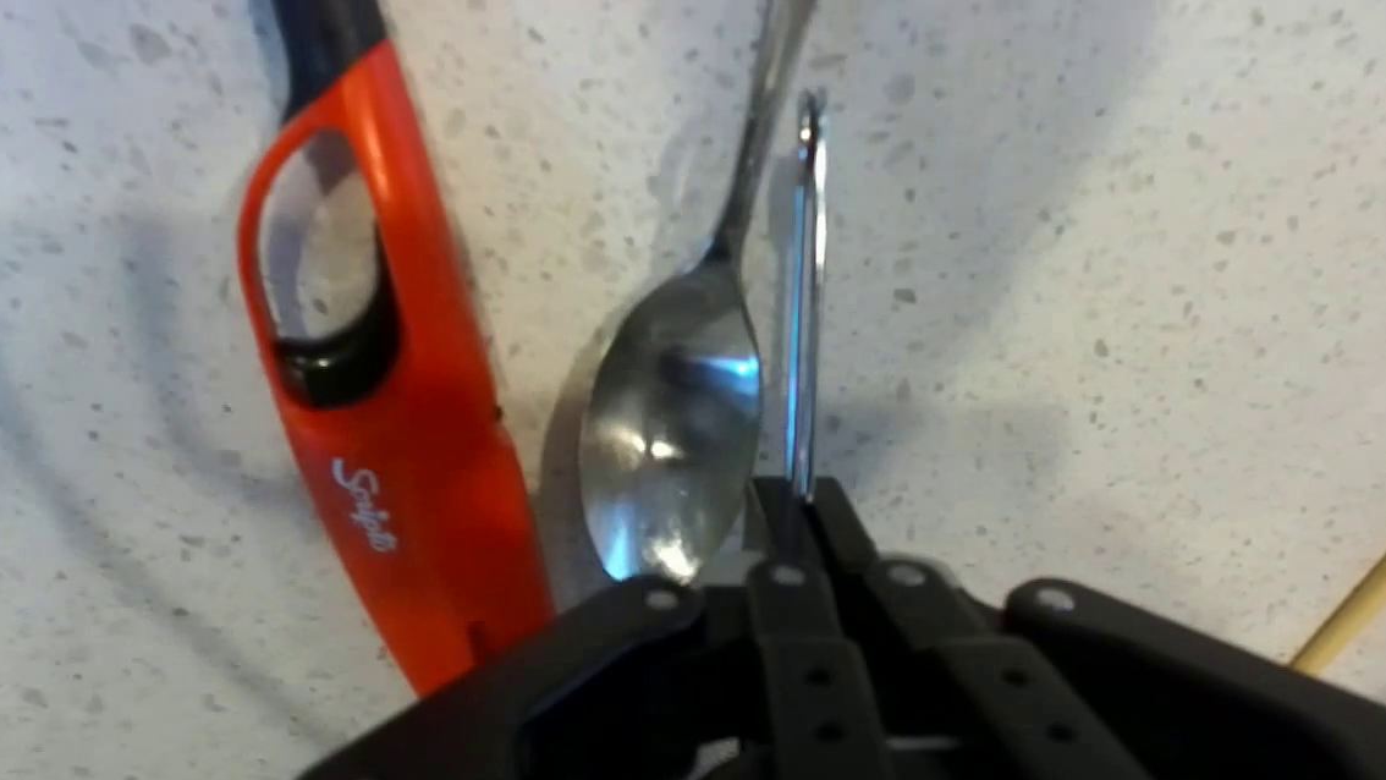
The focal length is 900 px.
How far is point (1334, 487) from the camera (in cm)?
25.4
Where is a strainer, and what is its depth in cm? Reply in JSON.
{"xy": [804, 305], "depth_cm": 18.2}
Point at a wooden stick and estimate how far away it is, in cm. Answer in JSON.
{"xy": [1349, 608], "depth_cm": 27.5}
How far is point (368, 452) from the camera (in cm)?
15.9
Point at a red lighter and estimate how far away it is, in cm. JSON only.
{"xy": [439, 463], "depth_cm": 16.2}
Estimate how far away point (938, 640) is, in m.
0.107
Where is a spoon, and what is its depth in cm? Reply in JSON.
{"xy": [672, 422], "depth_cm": 18.2}
